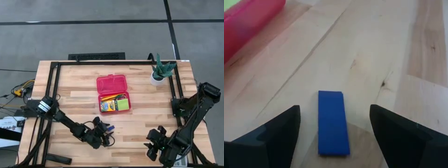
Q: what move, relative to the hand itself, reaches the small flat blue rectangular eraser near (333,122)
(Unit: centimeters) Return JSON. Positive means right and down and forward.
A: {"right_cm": -0.1, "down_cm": 0.6, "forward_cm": -0.5}
